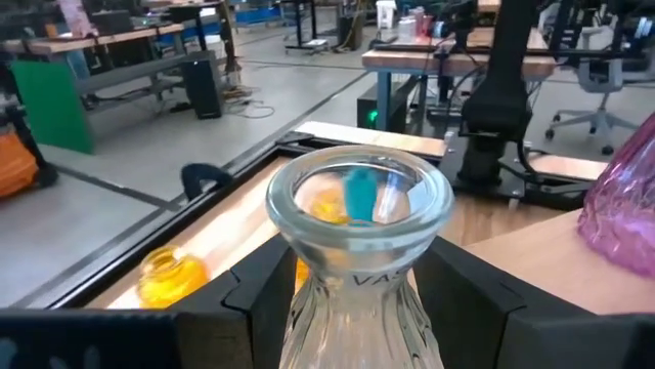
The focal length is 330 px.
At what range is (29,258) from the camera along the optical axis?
1.613 metres

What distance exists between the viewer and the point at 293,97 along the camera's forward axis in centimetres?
310.1

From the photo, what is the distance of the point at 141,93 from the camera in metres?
3.264

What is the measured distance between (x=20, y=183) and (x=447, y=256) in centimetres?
290.6

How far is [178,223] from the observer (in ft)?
1.375

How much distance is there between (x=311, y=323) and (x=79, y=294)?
0.355m

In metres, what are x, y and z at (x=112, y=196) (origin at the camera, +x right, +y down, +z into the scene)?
(-1.330, 0.056, 2.010)

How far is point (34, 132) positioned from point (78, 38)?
92.1 cm

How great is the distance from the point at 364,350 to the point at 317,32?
486.2cm

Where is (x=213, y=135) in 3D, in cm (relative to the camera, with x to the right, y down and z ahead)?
(-91.1, -40.1, 259.4)

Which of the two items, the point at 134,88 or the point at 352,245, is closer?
the point at 352,245

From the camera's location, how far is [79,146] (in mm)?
2584

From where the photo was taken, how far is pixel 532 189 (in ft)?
1.407

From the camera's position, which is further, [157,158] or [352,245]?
[157,158]

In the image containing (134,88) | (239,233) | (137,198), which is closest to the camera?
(239,233)

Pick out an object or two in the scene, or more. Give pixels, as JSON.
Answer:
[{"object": "clear narrow-necked glass vase", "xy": [360, 255]}]

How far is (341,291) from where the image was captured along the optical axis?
0.091 m

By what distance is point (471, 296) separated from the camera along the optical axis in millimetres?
71
